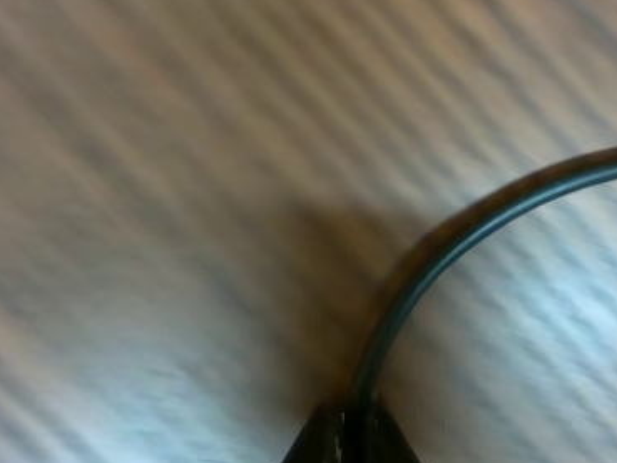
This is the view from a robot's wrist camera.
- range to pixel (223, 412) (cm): 10.1
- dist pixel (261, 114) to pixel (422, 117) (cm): 2.7
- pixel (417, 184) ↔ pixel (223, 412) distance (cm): 5.4
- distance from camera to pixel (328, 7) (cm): 8.9
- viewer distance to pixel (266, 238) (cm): 9.5
